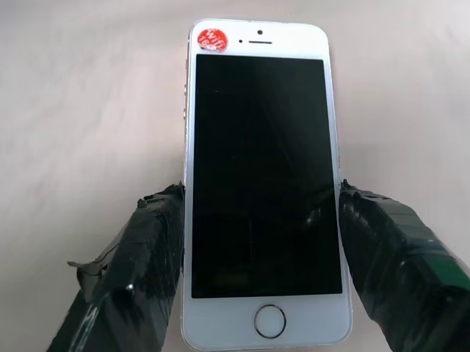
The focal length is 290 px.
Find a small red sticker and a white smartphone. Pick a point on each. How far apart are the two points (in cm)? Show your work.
Small red sticker: at (211, 39), depth ≈ 11.2 cm
White smartphone: at (266, 279), depth ≈ 9.3 cm
Gap across the image ≈ 8.8 cm
Depth gap = 11.2 − 9.3 = 1.9 cm
Straight-line distance = √(gap across the image² + depth gap²) = √(8.8² + 1.9²) = 9.0 cm
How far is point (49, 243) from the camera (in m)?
0.10
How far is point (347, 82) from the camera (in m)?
0.12
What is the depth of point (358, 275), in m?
0.08
